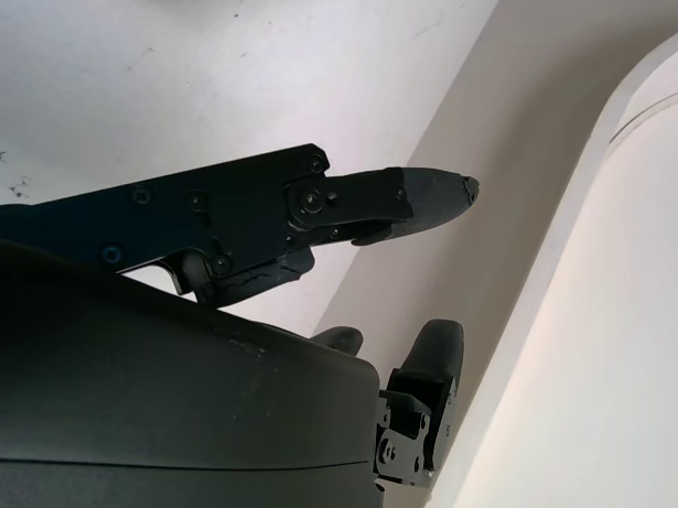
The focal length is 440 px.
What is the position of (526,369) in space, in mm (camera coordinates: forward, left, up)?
(601, -263, -162)

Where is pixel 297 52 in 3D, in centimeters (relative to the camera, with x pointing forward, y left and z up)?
(36.3, 3.5, 16.9)

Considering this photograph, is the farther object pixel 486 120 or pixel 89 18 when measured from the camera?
pixel 486 120

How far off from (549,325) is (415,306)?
194mm

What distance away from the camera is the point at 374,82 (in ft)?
1.69

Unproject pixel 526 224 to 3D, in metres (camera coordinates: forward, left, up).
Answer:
(0.661, -0.288, 0.046)

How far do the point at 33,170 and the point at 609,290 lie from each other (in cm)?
69.3

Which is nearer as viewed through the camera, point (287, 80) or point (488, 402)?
point (287, 80)

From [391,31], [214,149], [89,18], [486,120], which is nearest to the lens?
[89,18]

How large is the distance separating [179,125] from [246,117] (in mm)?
67

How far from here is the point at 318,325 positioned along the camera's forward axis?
73.2 cm

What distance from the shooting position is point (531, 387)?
23.52 inches

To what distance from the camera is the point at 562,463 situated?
58.2 centimetres

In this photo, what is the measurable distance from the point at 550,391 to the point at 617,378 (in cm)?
10.2

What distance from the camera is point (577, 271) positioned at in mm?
631

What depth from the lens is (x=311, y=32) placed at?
1.209 ft

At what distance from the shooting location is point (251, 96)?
0.34 metres

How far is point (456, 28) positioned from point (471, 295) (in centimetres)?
43.0

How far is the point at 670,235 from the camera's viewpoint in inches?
25.44

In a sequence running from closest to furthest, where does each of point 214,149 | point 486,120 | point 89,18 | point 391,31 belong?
point 89,18 < point 214,149 < point 391,31 < point 486,120

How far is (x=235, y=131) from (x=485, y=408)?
41.3cm

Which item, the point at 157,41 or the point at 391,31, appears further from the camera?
the point at 391,31

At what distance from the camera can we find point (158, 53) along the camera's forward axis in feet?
0.82
